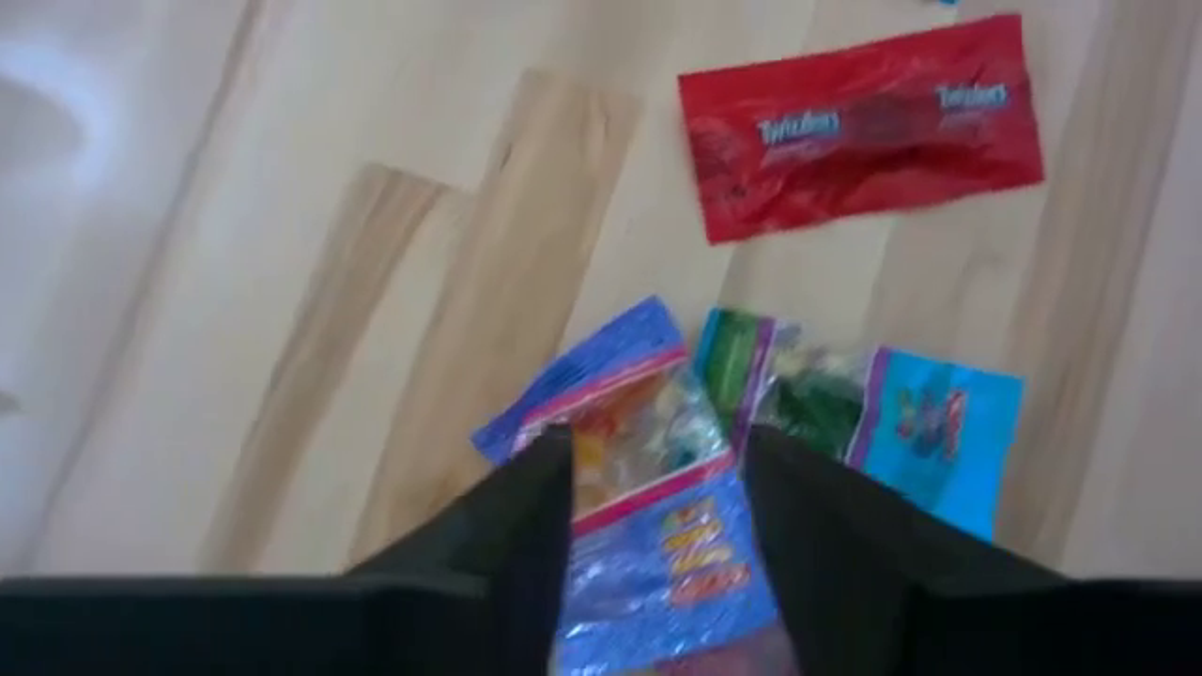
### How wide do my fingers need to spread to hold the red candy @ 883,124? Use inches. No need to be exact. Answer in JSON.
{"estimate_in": 2}

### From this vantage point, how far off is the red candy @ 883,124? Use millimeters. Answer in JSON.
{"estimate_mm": 191}

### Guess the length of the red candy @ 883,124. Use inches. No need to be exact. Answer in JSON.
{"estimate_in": 4}

